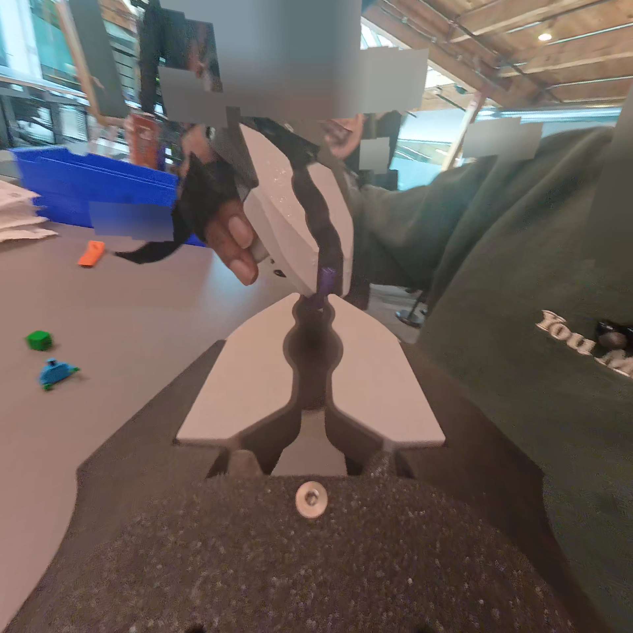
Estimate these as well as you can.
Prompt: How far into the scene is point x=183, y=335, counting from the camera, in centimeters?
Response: 30.9 centimeters.

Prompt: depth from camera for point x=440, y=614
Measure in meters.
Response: 0.037 meters.

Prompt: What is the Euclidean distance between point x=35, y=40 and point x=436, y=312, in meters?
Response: 7.126 meters.

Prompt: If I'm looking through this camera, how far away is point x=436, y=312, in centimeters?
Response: 30.5 centimeters.

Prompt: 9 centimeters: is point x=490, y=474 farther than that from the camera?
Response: No.

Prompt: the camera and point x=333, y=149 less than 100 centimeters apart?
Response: Yes.

